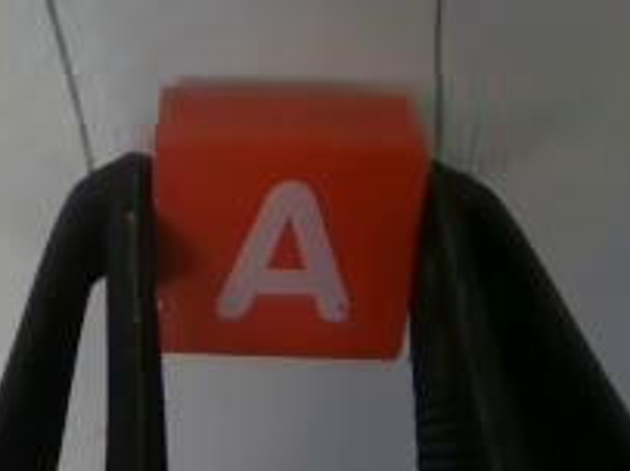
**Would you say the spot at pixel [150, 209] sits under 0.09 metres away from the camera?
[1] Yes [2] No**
2

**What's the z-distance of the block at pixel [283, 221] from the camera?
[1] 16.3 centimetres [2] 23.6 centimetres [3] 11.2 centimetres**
3

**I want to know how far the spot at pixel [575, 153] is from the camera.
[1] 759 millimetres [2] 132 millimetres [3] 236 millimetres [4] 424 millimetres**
2

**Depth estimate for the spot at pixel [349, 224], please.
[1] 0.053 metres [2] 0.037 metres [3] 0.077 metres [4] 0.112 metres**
4

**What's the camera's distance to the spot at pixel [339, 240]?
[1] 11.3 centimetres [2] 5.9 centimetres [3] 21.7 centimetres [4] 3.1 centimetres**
1

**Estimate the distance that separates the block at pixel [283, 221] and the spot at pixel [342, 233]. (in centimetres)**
0.7 centimetres

